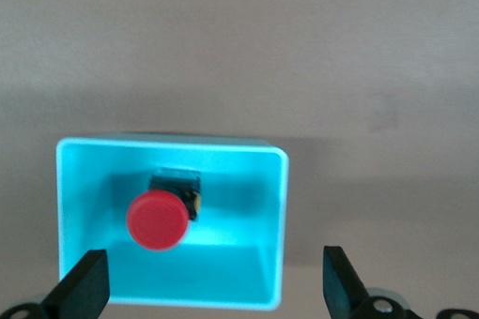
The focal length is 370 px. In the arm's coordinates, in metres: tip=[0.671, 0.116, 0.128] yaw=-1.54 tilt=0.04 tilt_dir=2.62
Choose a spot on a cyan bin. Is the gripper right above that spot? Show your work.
Cyan bin: pixel (280, 226)
Going straight down, the gripper lands at: (232, 172)
Gap right in the picture ~ 0.034 m
Gap up in the picture ~ -0.016 m
Picture right, in the arm's axes = (cos(yaw), sin(yaw)) = (cos(-1.54), sin(-1.54)) = (0.031, -1.000)
Picture up, in the arm's axes = (-sin(yaw), cos(yaw)) = (1.000, 0.031)
Move = gap right * picture right + gap up * picture up = 0.034 * (0.031, -1.000) + (-0.016) * (1.000, 0.031) = (-0.015, -0.034) m
New position = tip + move = (0.671, 0.116) + (-0.015, -0.034) = (0.656, 0.082) m
Length of the move = sqrt((-0.015)**2 + (-0.034)**2) = 0.037 m
Lined up (within 0.02 m)? 0.037 >= 0.02, so no
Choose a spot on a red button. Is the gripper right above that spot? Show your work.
Red button: pixel (158, 220)
Going straight down, the gripper lands at: (232, 172)
Gap right in the picture ~ -0.044 m
Gap up in the picture ~ -0.012 m
Picture right, in the arm's axes = (cos(yaw), sin(yaw)) = (cos(-1.54), sin(-1.54)) = (0.031, -1.000)
Picture up, in the arm's axes = (-sin(yaw), cos(yaw)) = (1.000, 0.031)
Move = gap right * picture right + gap up * picture up = -0.044 * (0.031, -1.000) + (-0.012) * (1.000, 0.031) = (-0.013, 0.044) m
New position = tip + move = (0.671, 0.116) + (-0.013, 0.044) = (0.658, 0.160) m
Length of the move = sqrt((-0.013)**2 + 0.044**2) = 0.046 m
Lined up (within 0.02 m)? 0.046 >= 0.02, so no
